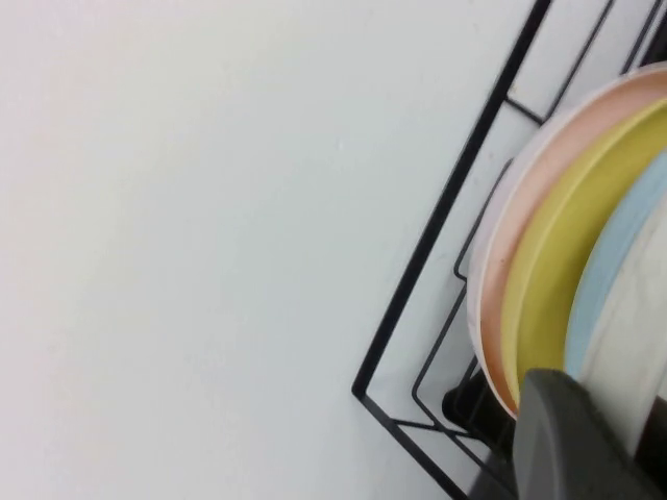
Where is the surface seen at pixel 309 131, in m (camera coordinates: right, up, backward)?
(-0.011, 0.069, -0.341)

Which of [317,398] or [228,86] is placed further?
[317,398]

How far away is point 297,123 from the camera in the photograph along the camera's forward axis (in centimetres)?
33.6

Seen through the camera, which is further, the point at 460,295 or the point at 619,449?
the point at 460,295

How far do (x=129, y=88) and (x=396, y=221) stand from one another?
17.5 centimetres

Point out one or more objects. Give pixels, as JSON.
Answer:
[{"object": "white plate", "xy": [631, 333]}]

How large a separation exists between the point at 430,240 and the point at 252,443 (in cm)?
17.4

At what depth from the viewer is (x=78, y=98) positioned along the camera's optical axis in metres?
0.284

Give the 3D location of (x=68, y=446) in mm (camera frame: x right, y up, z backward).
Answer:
(-143, -103, -347)

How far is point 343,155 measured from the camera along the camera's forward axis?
0.356 metres

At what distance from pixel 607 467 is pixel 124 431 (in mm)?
326

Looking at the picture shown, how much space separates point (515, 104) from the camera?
40.2cm

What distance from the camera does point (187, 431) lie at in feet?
1.241

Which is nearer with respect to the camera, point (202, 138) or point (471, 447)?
point (202, 138)

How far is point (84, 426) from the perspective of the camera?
34.7cm

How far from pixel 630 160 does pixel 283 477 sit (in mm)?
295

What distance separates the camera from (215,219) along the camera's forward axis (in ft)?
1.098

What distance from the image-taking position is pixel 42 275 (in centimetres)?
30.6
